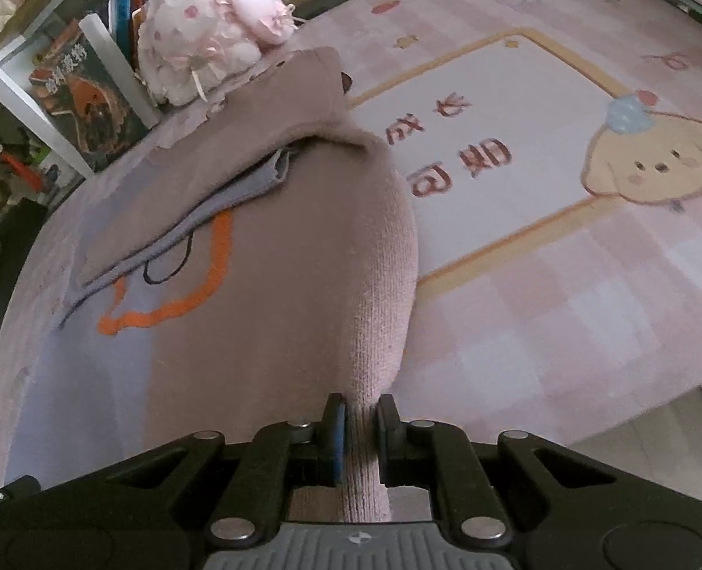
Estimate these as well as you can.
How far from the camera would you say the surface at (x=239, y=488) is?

65 mm.

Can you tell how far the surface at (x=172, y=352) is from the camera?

221 mm.

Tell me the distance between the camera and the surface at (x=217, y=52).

484 mm.

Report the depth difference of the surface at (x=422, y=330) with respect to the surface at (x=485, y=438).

38 mm.

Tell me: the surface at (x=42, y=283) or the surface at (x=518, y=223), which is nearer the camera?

The surface at (x=518, y=223).

